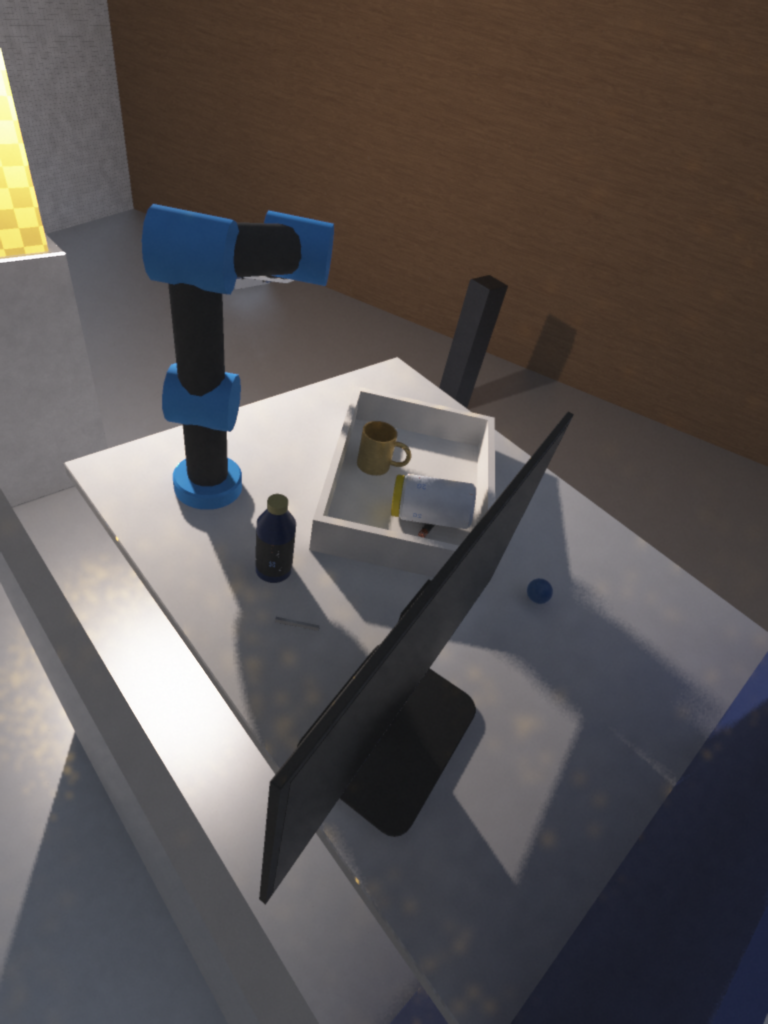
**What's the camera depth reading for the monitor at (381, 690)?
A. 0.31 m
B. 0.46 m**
B.

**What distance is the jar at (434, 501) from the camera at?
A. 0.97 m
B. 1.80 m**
A.

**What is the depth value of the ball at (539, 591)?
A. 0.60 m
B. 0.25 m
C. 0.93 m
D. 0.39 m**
C.

